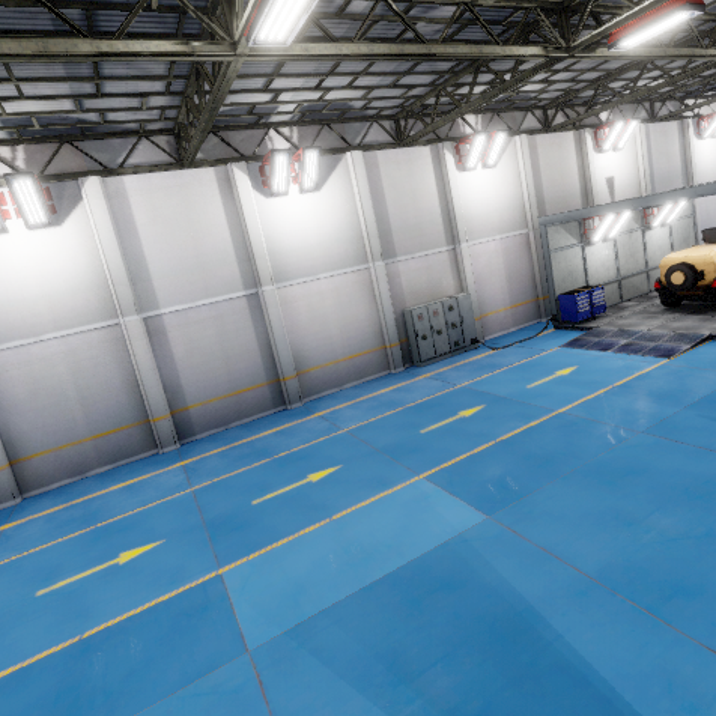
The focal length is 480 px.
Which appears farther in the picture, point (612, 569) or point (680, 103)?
point (680, 103)

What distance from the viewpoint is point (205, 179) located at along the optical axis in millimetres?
14597

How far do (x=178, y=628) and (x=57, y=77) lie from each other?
1035 centimetres

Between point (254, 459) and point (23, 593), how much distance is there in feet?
16.7

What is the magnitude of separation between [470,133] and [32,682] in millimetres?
19634

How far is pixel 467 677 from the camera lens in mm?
5302

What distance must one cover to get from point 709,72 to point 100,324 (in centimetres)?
2604

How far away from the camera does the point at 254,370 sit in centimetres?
1591

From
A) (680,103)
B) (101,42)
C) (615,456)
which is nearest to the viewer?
(101,42)

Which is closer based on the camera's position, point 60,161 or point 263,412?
point 60,161

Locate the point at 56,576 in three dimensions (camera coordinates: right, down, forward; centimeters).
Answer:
(-544, 394, 936)

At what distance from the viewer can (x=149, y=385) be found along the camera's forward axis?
14.4 metres

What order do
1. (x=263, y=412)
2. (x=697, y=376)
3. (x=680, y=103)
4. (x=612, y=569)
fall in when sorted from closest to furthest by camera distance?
(x=612, y=569)
(x=697, y=376)
(x=263, y=412)
(x=680, y=103)

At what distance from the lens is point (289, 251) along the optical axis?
15.9 metres

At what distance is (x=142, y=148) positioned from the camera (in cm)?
1385

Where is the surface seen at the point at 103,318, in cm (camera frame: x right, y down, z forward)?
(-711, -117, 1394)

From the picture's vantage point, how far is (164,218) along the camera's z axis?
1428 centimetres

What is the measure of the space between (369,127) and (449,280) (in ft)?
21.0

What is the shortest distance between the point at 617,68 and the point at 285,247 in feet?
44.3

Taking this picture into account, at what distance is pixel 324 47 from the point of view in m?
8.03

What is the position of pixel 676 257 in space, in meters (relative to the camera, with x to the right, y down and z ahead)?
(11.35, -3.58, 16.28)

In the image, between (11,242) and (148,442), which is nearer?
(11,242)

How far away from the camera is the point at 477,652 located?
557 cm
